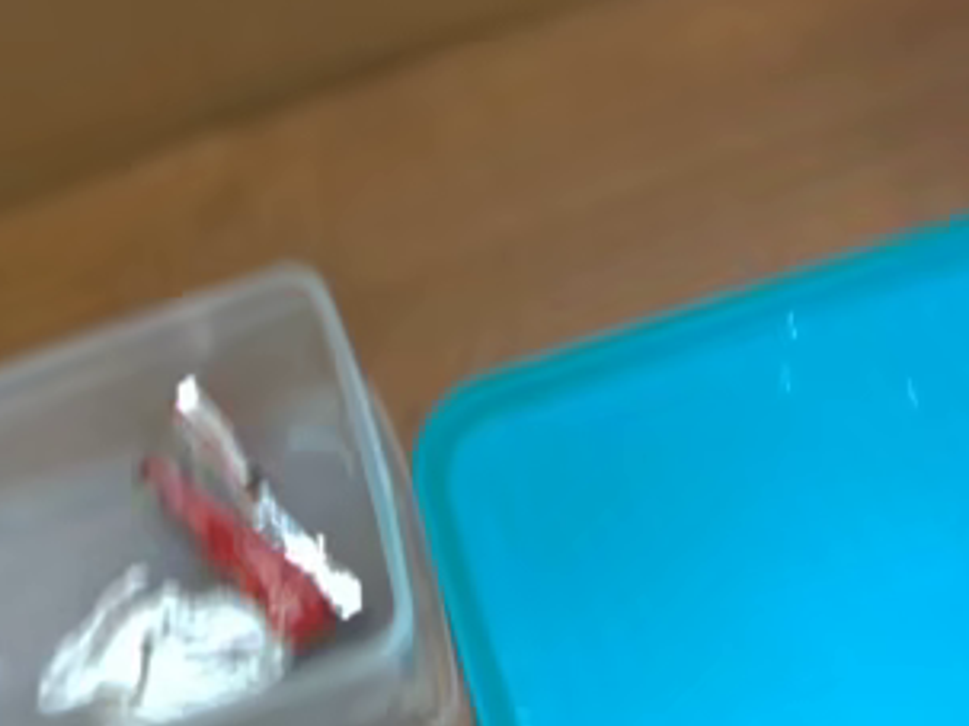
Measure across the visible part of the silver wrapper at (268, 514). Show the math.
Actual span: about 12.9 cm
Edges: (176, 401), (351, 617)
Span in the image = sqrt((351 - 176)^2 + (617 - 401)^2) = 278 px
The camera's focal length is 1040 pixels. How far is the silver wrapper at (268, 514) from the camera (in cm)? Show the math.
Distance from the camera = focal length * actual span / span in the image = 1040 * 12.9 / 278 = 48.3 cm
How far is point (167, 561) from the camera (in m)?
0.510
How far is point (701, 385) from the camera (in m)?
0.480
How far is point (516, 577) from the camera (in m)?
0.457
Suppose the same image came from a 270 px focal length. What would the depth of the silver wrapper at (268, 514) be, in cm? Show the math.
Distance from the camera = focal length * actual span / span in the image = 270 * 12.9 / 278 = 12.5 cm
